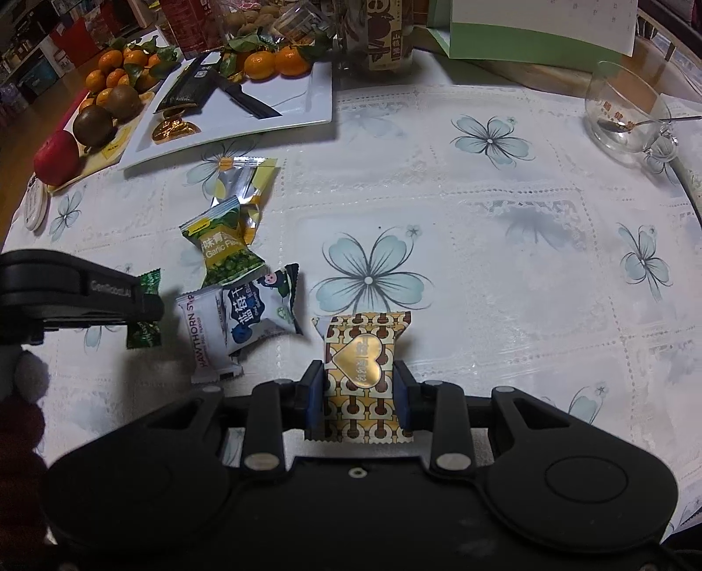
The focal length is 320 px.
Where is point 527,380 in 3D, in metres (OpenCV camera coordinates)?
(0.110, 0.060, 0.189)

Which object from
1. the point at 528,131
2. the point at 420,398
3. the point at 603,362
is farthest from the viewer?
the point at 528,131

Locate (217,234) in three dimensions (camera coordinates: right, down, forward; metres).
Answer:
(-0.100, -0.038, 0.213)

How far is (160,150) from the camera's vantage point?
270 mm

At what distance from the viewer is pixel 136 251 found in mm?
250

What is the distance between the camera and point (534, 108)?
0.282 m

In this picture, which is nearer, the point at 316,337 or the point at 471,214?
the point at 316,337

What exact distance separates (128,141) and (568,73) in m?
0.556

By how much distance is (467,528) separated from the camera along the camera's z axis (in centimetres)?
4.0

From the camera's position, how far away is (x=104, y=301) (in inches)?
4.18

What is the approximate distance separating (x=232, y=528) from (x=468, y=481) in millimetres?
42

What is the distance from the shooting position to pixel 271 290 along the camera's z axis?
200 millimetres

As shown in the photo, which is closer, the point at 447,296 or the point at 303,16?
the point at 447,296

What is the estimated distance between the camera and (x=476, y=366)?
19.6cm

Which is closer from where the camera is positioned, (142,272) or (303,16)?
(142,272)

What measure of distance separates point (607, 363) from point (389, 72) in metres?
0.355

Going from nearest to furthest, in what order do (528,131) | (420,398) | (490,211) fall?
(420,398) < (490,211) < (528,131)

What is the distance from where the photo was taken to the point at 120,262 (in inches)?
9.73

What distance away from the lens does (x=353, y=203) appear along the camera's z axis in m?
0.248

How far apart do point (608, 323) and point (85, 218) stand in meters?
0.525

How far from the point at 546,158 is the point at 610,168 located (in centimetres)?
8.5

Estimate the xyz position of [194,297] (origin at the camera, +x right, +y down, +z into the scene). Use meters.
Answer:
(-0.113, 0.006, 0.204)

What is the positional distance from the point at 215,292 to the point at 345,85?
0.834ft
